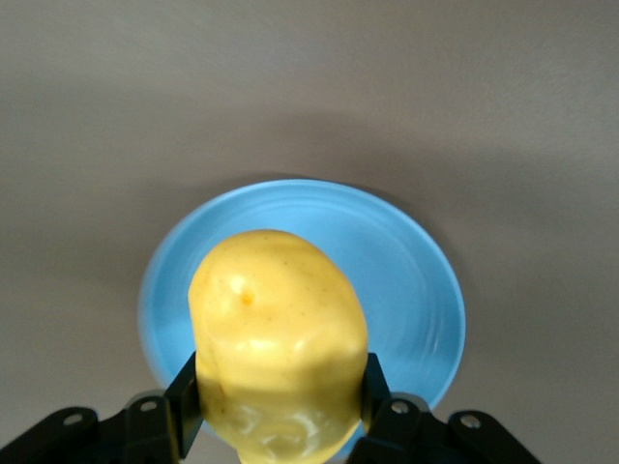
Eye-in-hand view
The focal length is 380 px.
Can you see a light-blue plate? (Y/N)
Y.
